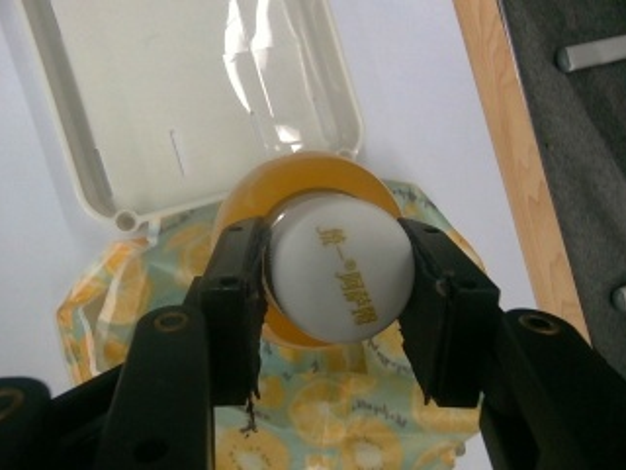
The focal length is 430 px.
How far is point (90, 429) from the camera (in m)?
0.064
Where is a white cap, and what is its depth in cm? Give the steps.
Pixel: (341, 259)
Edge pixels: (341, 194), (341, 341)
Span in the image = 341 - 194 = 147 px
True span ≈ 3.2 cm
Depth = focal length × true span / span in the image = 430 × 3.2 / 147 = 9.4 cm
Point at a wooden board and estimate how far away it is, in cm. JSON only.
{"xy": [488, 49], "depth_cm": 42.4}
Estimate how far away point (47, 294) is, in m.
0.292
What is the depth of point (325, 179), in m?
0.133
